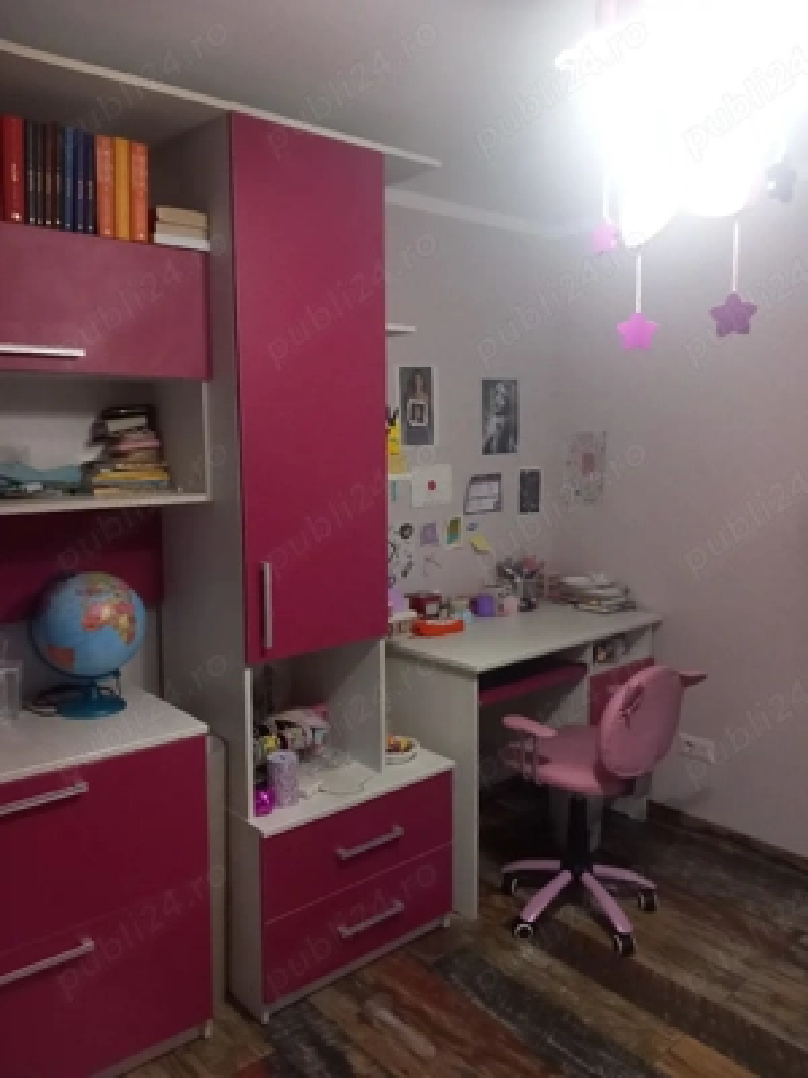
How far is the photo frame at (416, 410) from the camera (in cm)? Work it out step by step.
Endpoints: (416, 366), (418, 446)
True span: about 28.2 cm
Span in pixels = sqrt((418 - 416)^2 + (446 - 366)^2) = 80 px
Focal length: about 840 px
Distance from the camera = focal length * true span / span in pixels = 840 * 28.2 / 80 = 296.1 cm
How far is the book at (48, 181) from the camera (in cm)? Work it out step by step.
Endpoints: (49, 124), (49, 226)
True span: about 22.2 cm
Span in pixels = 226 - 124 = 102 px
Distance from the camera = focal length * true span / span in pixels = 840 * 22.2 / 102 = 182.8 cm
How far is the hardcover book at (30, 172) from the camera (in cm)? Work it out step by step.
Endpoints: (29, 120), (31, 224)
True span: about 22.3 cm
Span in pixels = sqrt((31 - 29)^2 + (224 - 120)^2) = 104 px
Distance from the camera = focal length * true span / span in pixels = 840 * 22.3 / 104 = 180.1 cm
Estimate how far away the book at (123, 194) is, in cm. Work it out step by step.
Endpoints: (121, 137), (121, 239)
True span: about 23.3 cm
Span in pixels = 239 - 137 = 102 px
Distance from the camera = focal length * true span / span in pixels = 840 * 23.3 / 102 = 191.9 cm
